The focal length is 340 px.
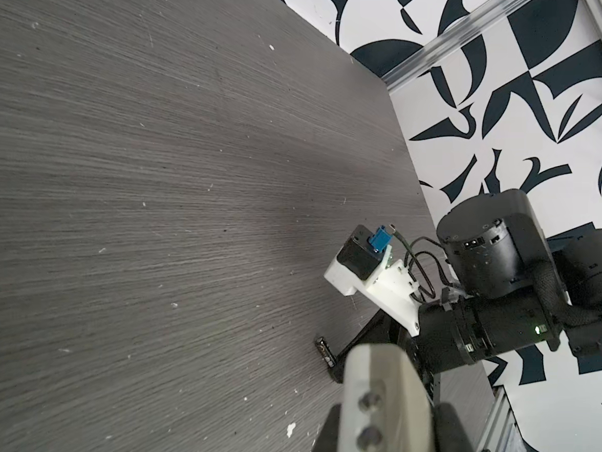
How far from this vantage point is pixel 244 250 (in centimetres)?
32.7

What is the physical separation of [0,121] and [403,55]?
74.5 cm

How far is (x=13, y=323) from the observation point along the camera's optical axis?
0.698 feet

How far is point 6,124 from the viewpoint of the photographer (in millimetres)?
245

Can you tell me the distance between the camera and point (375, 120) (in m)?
0.673

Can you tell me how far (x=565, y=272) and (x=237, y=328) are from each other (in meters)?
0.264

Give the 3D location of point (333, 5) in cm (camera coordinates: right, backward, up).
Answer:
(6.3, -62.4, 36.9)

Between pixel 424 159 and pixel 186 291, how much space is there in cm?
66.9

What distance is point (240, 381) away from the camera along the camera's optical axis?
280mm

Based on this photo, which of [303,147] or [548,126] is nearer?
[303,147]

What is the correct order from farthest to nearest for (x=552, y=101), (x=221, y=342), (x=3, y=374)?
(x=552, y=101) → (x=221, y=342) → (x=3, y=374)

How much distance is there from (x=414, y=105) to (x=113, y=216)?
2.391 feet

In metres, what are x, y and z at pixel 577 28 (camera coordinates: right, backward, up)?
(0.546, -0.574, 0.372)

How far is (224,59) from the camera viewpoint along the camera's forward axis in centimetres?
40.6

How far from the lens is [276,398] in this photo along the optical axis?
29.4 cm

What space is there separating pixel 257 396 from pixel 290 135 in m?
0.281

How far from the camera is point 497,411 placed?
601 millimetres

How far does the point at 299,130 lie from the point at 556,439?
757 millimetres

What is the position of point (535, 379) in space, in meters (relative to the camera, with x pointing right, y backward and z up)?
(0.494, -0.626, -0.306)

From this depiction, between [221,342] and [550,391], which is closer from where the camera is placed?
[221,342]

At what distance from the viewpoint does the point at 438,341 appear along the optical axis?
0.862 ft

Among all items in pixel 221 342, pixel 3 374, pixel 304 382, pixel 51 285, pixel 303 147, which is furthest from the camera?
pixel 303 147

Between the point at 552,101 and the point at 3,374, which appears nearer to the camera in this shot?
the point at 3,374
